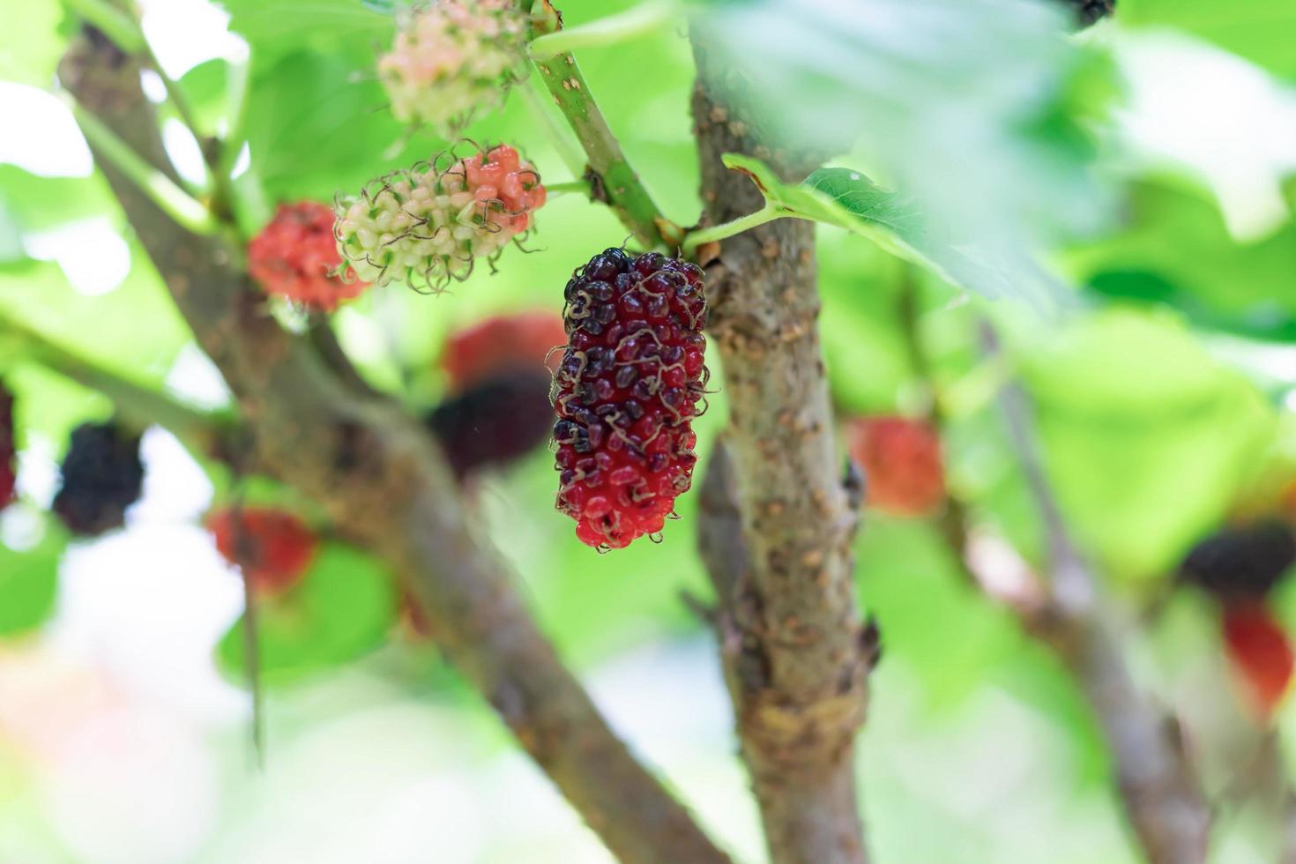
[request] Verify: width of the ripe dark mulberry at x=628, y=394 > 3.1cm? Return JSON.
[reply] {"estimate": false}
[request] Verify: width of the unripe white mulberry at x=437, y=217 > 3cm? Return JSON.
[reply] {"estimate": false}
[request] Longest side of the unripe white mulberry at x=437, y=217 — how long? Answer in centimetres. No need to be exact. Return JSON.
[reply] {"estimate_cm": 2}
